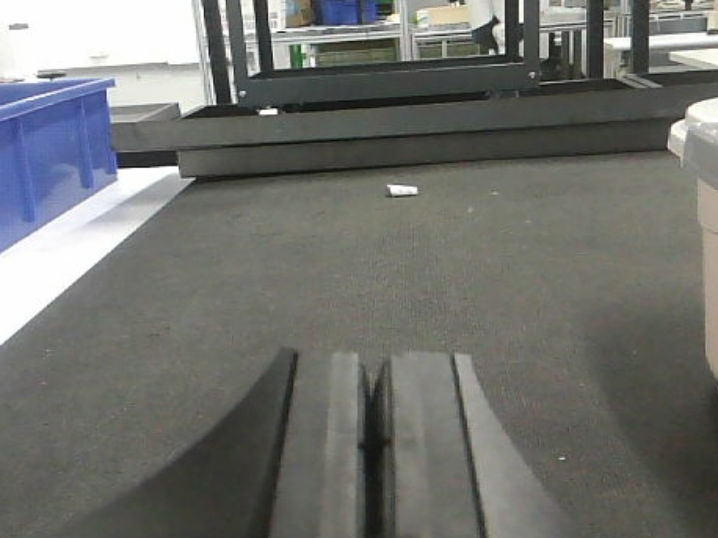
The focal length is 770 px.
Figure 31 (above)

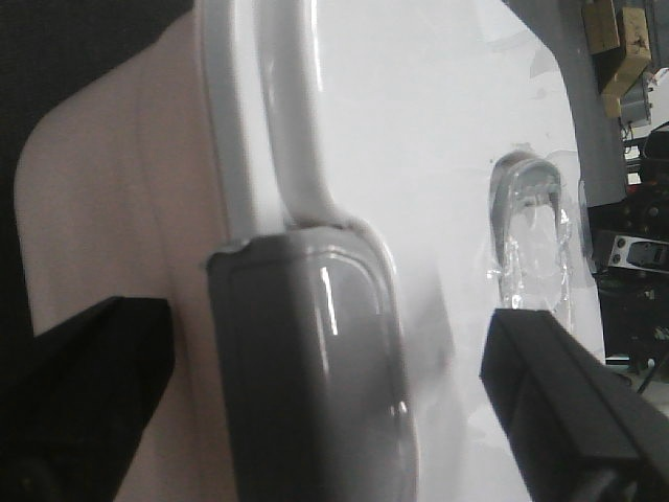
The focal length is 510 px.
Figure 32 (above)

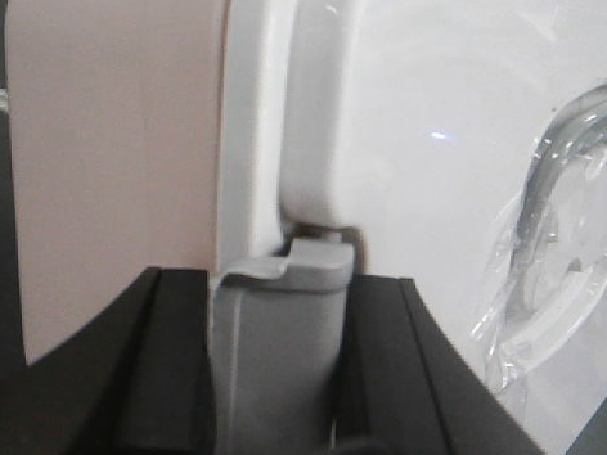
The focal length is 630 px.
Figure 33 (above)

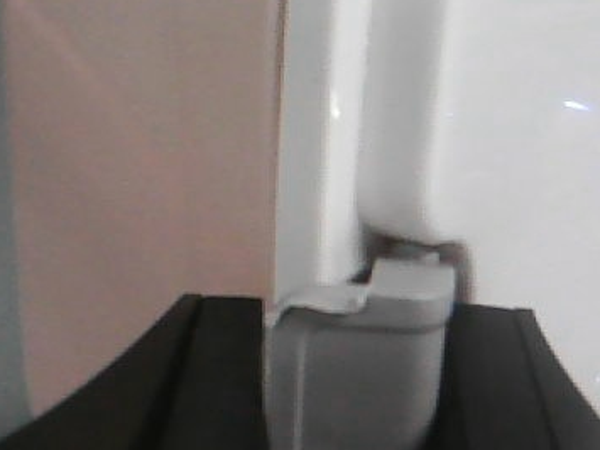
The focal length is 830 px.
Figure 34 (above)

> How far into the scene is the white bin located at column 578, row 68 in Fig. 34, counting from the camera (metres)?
0.127m
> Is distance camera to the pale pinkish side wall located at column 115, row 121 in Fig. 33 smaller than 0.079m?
nope
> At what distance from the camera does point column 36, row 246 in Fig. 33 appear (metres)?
0.161m
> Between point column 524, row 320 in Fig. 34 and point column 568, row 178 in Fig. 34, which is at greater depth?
point column 568, row 178 in Fig. 34
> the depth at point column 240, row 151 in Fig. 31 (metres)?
1.033m
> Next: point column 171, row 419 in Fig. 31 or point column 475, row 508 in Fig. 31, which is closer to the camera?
point column 475, row 508 in Fig. 31
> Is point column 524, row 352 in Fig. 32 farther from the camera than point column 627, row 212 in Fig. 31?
nope
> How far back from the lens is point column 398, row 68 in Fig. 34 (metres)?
0.107m
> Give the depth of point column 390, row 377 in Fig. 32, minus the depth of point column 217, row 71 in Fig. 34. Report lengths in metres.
-0.022m
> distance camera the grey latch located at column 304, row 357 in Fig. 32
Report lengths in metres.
0.079m
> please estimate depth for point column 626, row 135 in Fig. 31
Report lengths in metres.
0.990m
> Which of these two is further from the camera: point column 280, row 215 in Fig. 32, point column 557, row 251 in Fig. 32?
point column 557, row 251 in Fig. 32
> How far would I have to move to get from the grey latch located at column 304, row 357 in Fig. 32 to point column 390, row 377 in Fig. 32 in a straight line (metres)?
0.026m
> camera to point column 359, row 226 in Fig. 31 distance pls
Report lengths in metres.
0.785m
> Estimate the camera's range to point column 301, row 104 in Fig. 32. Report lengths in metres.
0.089m
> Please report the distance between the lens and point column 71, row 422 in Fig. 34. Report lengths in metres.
0.084m
